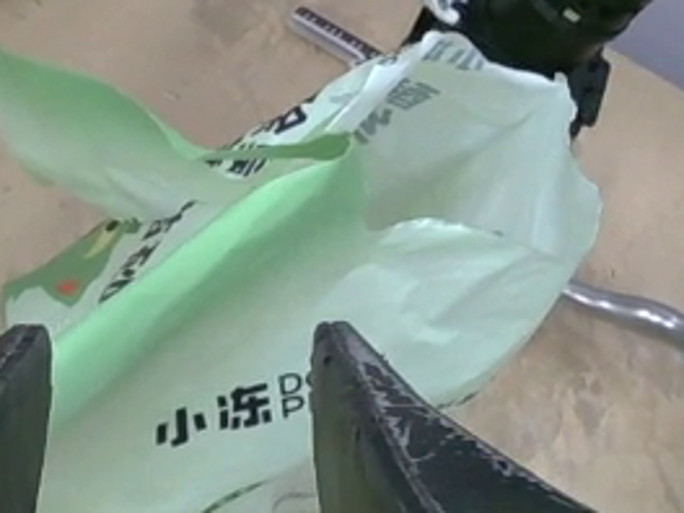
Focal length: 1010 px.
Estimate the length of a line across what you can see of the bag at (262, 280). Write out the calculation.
True size ≈ 21.7 cm
Endpoints: (7, 310), (591, 242)
Apparent size = √((591 − 7)² + (310 − 242)²) = 588 px
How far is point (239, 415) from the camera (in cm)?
27.7
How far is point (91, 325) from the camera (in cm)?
21.7
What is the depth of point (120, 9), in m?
0.64
